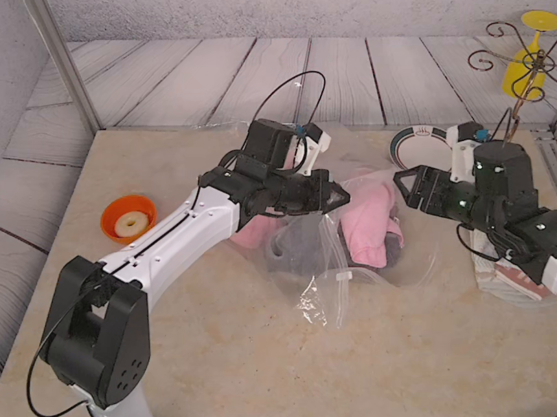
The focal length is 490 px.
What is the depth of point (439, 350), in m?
0.879
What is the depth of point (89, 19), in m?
1.039
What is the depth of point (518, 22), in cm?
96.6
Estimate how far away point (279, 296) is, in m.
0.833
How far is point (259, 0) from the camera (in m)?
1.017
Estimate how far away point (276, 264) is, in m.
0.868
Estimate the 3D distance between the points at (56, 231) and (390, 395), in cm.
75.4
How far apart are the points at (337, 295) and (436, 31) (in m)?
0.618
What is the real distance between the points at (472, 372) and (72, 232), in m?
0.843
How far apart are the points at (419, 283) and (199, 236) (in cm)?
50.8
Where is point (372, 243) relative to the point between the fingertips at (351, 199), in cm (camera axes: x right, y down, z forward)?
4.3, 8.2, 4.5
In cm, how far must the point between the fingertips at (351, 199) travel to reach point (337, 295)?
16.2
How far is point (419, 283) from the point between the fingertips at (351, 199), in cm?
23.1
